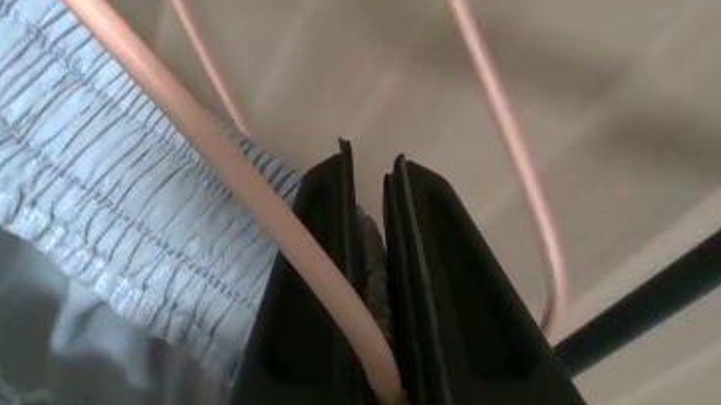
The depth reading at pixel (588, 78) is 51.4 cm.
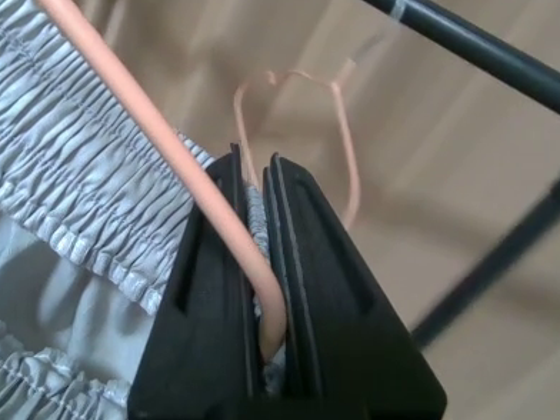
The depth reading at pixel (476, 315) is 66.2 cm.
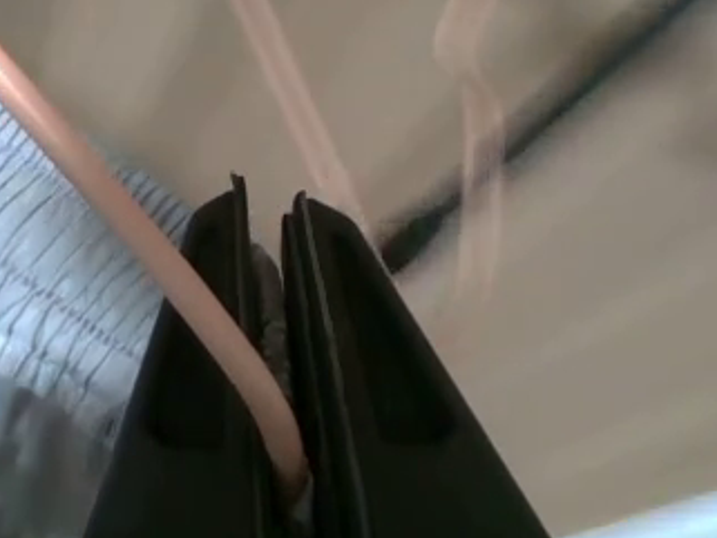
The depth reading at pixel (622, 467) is 117.6 cm.
